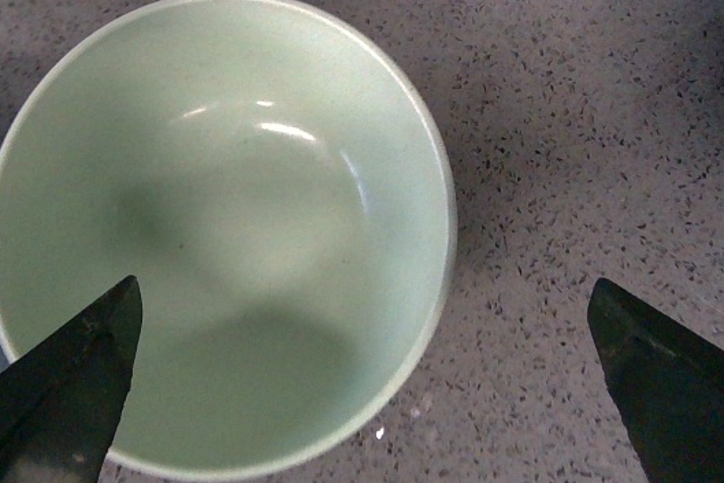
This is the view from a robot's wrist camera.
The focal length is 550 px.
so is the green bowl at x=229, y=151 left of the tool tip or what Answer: Yes.
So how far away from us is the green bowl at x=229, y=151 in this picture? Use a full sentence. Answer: From the viewpoint of this photo, the green bowl at x=229, y=151 is 197 mm away.
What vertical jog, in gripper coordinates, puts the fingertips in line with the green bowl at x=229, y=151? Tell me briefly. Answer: Move the gripper 24 mm down.
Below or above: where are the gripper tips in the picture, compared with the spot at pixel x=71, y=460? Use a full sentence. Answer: The gripper tips appear above the spot at pixel x=71, y=460 in the picture.
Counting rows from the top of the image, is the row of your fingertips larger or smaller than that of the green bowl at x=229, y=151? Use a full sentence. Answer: The row number is larger for the fingertips.
